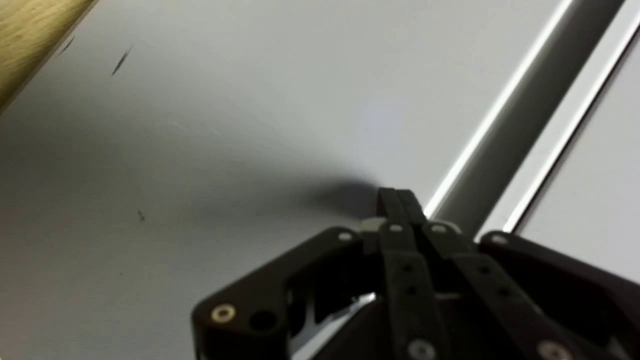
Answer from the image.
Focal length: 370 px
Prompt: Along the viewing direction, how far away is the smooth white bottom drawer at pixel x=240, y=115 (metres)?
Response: approximately 0.173 metres

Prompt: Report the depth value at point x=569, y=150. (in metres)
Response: approximately 0.184 metres

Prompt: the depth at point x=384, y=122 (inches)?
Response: approximately 7.0 inches

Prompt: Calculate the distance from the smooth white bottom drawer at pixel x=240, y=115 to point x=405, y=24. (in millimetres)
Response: approximately 95 millimetres

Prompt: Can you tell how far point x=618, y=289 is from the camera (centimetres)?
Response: approximately 9.3 centimetres

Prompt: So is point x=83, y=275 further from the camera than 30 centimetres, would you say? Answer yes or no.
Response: no

